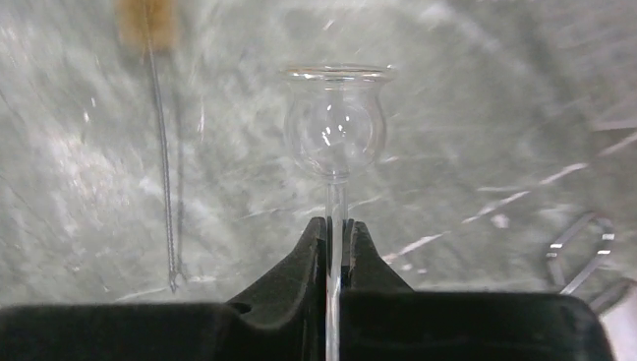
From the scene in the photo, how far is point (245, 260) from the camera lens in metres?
0.217

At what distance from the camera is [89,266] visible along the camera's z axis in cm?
20.9

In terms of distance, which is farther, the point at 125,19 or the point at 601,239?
the point at 601,239

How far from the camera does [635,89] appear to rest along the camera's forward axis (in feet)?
0.781

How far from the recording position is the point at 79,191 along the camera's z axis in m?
0.207

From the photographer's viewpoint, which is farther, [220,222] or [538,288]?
[538,288]

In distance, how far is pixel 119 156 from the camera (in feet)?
0.684

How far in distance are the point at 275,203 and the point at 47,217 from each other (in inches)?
4.06

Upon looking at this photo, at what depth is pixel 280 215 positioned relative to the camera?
0.218 meters

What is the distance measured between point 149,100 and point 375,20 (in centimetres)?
11.9

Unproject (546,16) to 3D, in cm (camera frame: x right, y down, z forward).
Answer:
(13.0, -9.4, 23.1)

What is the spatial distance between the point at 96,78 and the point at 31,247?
83mm

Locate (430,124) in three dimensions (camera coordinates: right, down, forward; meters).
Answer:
(0.061, -0.030, 0.226)

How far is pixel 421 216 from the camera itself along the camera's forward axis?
227 millimetres

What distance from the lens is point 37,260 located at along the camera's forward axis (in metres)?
0.206

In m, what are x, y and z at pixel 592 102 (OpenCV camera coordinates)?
(0.162, -0.046, 0.236)

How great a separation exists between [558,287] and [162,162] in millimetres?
229

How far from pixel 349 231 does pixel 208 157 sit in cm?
10.7

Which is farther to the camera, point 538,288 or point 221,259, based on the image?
point 538,288

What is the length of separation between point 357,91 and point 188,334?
196mm

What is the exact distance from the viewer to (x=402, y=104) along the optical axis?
223 millimetres
